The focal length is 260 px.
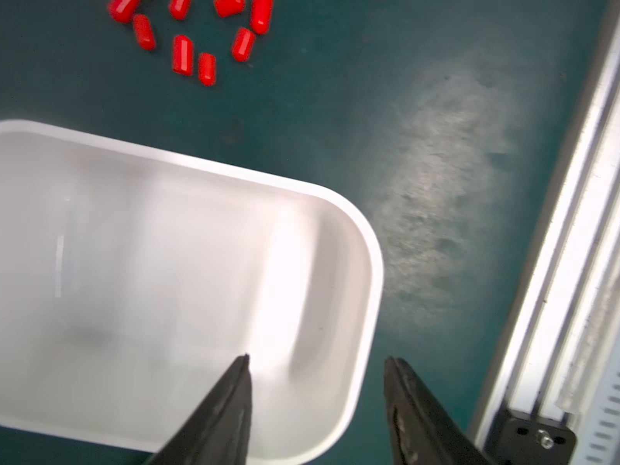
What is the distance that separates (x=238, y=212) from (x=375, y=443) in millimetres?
221

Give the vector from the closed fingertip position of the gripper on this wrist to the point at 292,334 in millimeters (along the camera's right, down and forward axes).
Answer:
(-18, 29, 119)

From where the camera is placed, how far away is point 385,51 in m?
0.19

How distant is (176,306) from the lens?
21.1cm

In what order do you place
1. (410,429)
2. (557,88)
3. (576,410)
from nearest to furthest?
1. (410,429)
2. (557,88)
3. (576,410)

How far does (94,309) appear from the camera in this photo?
21.1 cm

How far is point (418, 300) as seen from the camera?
8.47 inches

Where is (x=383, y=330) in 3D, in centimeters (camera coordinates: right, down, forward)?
(6.2, 7.7, 21.8)

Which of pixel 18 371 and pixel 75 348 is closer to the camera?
pixel 18 371

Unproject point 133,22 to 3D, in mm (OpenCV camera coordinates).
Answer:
(-124, -140, 187)

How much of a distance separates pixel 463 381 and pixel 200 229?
25.4cm

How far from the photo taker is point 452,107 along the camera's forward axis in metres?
0.20

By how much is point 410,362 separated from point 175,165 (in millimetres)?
223

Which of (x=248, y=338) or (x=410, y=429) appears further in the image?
(x=248, y=338)

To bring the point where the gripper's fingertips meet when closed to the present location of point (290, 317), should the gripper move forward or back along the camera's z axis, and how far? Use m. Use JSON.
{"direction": "forward", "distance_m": 0.117}

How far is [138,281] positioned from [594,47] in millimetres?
396

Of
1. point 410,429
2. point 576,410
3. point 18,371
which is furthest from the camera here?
point 576,410

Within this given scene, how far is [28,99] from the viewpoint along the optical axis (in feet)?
0.64

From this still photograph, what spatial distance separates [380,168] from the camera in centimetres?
20.1

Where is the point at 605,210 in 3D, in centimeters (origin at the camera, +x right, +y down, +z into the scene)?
(25.0, -1.8, 20.7)

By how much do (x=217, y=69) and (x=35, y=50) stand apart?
126 millimetres

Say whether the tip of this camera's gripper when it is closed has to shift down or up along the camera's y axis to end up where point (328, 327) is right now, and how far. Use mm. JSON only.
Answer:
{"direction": "down", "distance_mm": 21}

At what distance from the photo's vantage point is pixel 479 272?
0.21 metres

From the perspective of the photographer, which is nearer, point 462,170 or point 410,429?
point 410,429

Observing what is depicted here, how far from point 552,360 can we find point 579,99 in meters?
0.21

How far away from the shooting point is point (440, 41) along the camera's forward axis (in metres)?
0.19

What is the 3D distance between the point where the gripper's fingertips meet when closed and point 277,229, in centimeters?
12.3
